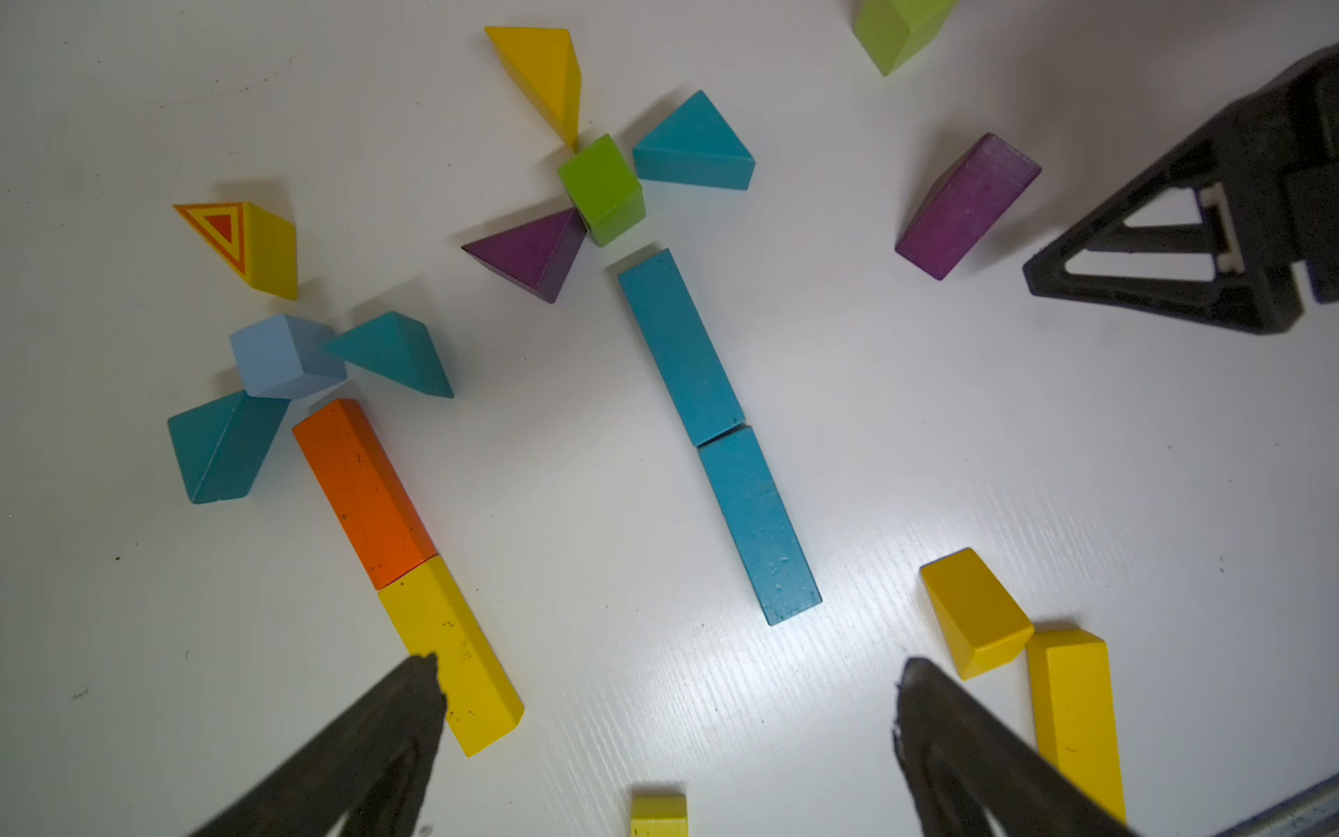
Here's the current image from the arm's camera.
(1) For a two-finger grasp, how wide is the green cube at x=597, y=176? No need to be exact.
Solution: 31 millimetres
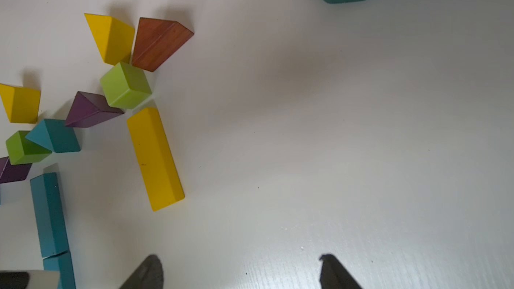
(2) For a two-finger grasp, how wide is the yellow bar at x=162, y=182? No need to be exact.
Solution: 33 millimetres
